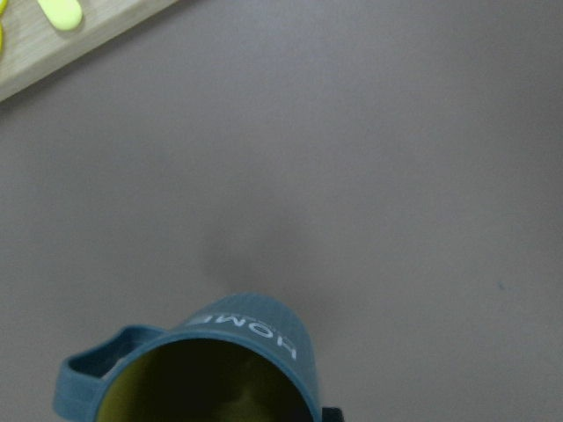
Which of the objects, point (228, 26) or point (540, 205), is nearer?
point (540, 205)

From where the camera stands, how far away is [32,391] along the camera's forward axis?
0.27 meters

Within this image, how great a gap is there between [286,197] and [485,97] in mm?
141

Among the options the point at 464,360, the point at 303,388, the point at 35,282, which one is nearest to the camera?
the point at 303,388

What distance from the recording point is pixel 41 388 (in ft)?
0.89

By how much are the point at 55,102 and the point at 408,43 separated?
0.24 metres

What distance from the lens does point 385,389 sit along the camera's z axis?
0.824 feet

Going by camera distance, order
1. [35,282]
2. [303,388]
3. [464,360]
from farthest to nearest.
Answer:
[35,282] > [464,360] > [303,388]

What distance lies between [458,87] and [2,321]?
341 mm

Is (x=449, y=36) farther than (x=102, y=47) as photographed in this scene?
No

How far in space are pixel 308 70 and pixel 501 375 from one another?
226 millimetres

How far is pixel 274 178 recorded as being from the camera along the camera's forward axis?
10.50 inches

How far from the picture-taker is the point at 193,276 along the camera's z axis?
0.874ft

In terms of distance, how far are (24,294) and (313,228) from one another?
0.20 metres

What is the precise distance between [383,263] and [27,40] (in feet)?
0.91

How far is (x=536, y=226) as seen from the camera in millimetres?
250

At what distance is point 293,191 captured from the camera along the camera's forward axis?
10.43 inches

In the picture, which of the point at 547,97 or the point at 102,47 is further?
the point at 102,47

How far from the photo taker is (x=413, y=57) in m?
0.26

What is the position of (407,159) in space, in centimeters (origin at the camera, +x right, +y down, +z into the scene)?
(8.0, -3.2, 26.0)

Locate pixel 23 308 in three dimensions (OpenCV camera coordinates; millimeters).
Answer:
(-176, 67, 275)

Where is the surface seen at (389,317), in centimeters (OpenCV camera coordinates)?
(6.7, 6.8, 25.4)

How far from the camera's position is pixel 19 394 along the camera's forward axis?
27.1 centimetres
